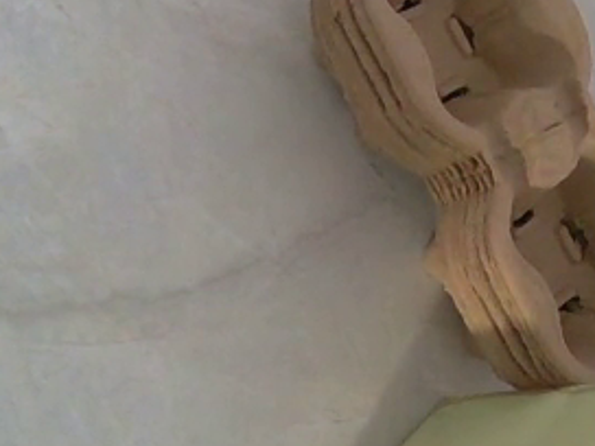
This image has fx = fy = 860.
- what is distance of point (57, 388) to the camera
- In camera coordinates, point (57, 388) has a depth of 319mm.
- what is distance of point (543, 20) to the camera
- In camera coordinates, point (543, 20) has a depth of 363mm.
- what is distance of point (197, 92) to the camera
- In camera coordinates, point (197, 92) has a depth of 368mm.
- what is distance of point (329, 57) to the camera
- In camera coordinates, point (329, 57) has a depth of 347mm.
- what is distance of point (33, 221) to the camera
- In camera coordinates, point (33, 221) has a depth of 327mm.
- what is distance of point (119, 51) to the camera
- In camera coordinates, point (119, 51) has a depth of 356mm.
